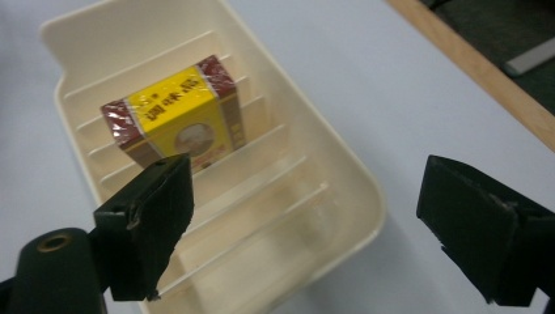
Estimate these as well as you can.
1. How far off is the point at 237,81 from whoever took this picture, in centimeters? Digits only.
21.1
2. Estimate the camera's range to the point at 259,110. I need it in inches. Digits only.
8.3
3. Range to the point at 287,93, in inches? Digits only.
7.3
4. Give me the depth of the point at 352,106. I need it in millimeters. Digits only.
285
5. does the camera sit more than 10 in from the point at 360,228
No
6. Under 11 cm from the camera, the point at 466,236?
Yes
